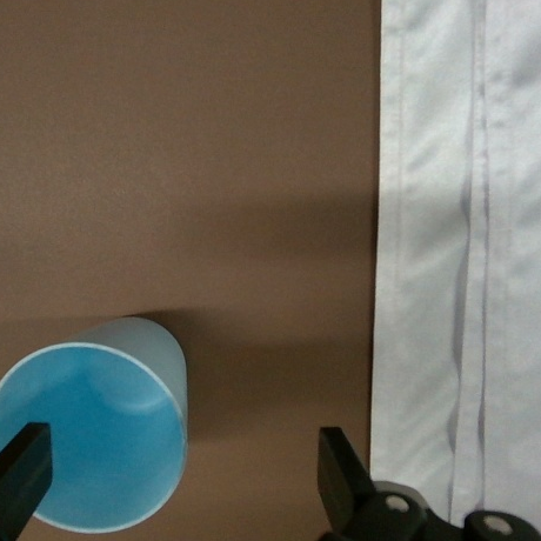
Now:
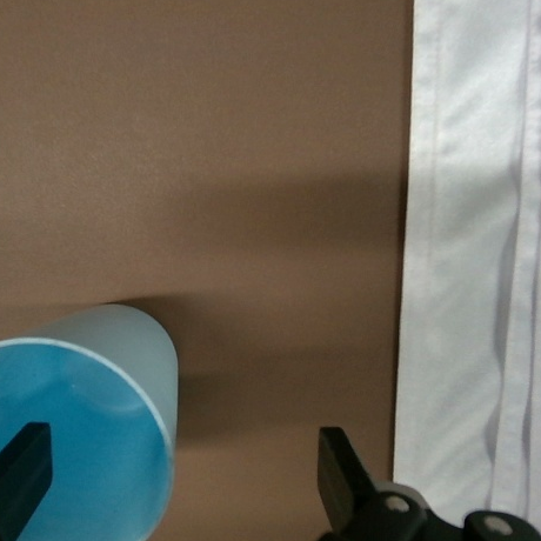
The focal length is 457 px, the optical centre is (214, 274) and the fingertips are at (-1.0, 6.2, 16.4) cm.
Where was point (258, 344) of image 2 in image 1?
[255, 349]
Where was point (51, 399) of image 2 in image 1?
[82, 396]
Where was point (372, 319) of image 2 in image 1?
[350, 327]
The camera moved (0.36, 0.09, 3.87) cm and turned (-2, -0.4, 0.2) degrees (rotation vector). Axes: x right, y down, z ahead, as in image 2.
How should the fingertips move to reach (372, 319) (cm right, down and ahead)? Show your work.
In image 1: (350, 327)
Lens distortion: small
With the camera's turn undone = (350, 327) rotated by (2, 0.4, -0.2) degrees = (353, 311)
Disparity in x = 353 − 372 = -19 px
Pixels from centre = 353 − 214 = 139 px
Depth = (focal length × move right − pixels from centre × move ahead) / disparity = (457 × 0.36 − 139 × 3.87) / (-19) = (164.52 − 537.93) / (-19) = -373.41 / (-19) = 19.7 cm
Right of the camera = (x − centre x) × depth / focal length = (372 − 214) × 19.7 / 457 = 6.8 cm
Down from the camera = (y − centre y) × depth / focal length = (319 − 274) × 19.7 / 457 = 1.9 cm
From the fingertips = (right, down, depth) − fingertips = (6.8, 1.9, 19.7) − (-1.0, 6.2, 16.4) = (7.8, -4.3, 3.3) cm
Between the fingers? no
